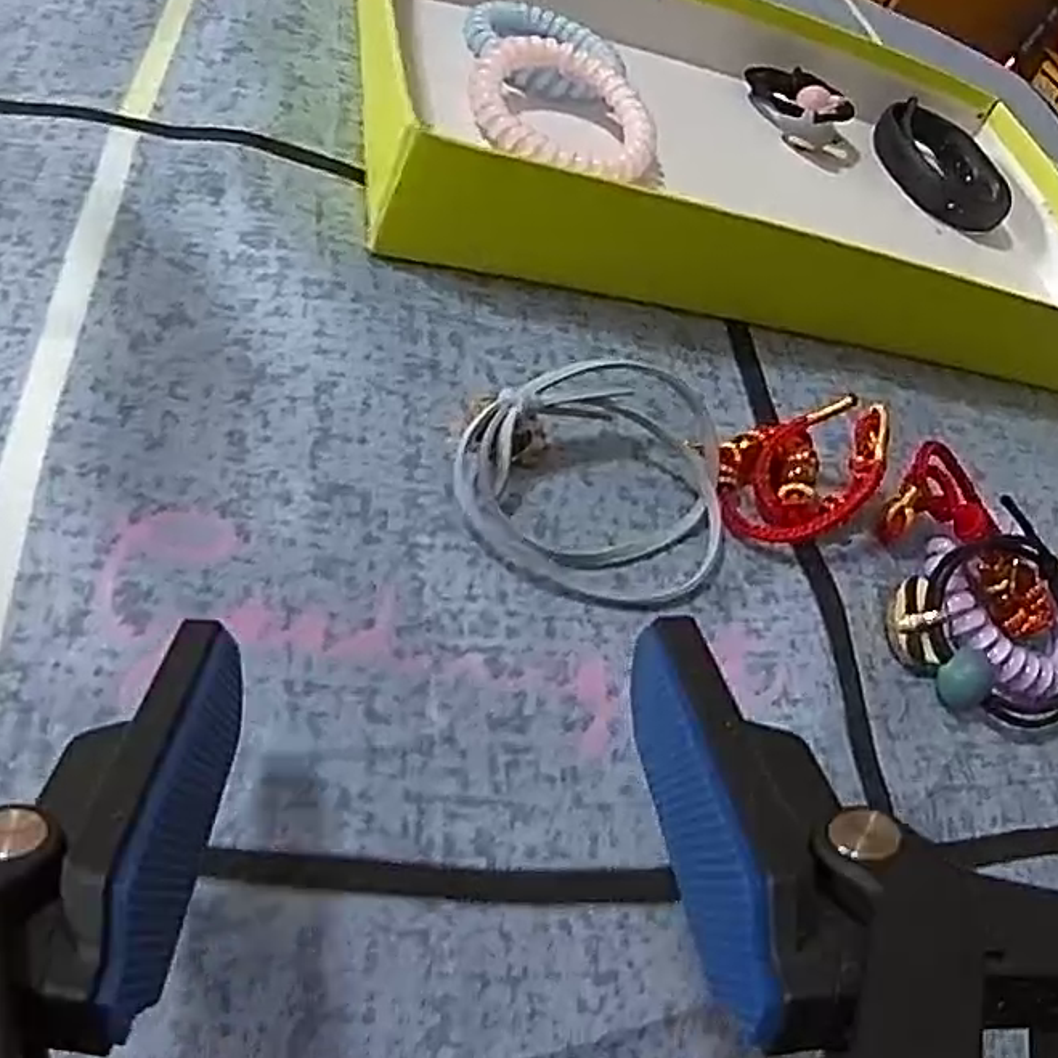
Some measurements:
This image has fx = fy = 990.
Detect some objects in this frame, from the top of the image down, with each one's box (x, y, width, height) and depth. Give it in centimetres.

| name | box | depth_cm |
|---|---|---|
| blue coil hair tie | [464, 0, 164, 100] | 30.3 |
| pink coil hair tie | [469, 35, 188, 148] | 26.2 |
| black hair tie | [743, 66, 113, 59] | 33.6 |
| black hair tie | [872, 96, 141, 138] | 35.9 |
| light blue cord bracelet | [453, 358, 271, 252] | 21.5 |
| red braided bracelet | [718, 395, 170, 151] | 20.1 |

